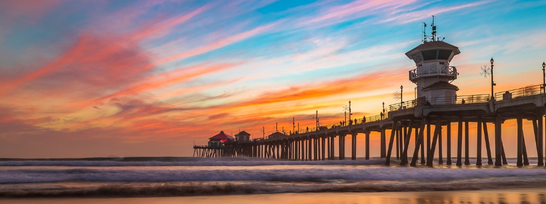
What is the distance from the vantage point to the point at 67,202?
12609mm

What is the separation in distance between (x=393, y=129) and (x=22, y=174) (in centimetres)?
3282

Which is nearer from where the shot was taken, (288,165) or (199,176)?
(199,176)

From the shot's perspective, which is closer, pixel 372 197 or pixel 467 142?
pixel 372 197

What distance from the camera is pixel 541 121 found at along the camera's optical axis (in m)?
32.2

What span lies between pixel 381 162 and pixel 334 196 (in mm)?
44305

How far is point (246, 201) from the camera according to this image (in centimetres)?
1211

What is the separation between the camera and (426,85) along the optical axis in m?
48.0

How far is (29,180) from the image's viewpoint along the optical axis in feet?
67.5

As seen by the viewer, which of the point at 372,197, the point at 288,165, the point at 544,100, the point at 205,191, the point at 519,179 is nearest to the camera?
the point at 372,197

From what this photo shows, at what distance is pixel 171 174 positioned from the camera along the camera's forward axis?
21536 mm

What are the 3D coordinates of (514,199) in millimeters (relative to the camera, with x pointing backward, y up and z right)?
(-11568, -2478, 6123)

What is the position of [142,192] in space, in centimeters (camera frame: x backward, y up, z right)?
(-1508, -296, -426)

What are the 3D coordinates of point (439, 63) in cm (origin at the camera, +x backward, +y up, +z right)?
(-4767, 396, 1732)

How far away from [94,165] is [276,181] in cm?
4002

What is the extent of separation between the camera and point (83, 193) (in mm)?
14803

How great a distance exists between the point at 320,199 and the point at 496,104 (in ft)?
90.5

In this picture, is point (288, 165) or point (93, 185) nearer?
point (93, 185)

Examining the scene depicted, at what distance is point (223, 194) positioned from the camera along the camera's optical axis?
15.0 metres

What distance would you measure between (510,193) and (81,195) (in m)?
13.2

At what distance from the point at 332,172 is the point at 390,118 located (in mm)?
23039

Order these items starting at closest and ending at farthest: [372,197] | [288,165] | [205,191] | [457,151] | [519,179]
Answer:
[372,197]
[205,191]
[519,179]
[457,151]
[288,165]

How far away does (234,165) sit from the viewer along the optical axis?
49.4 meters
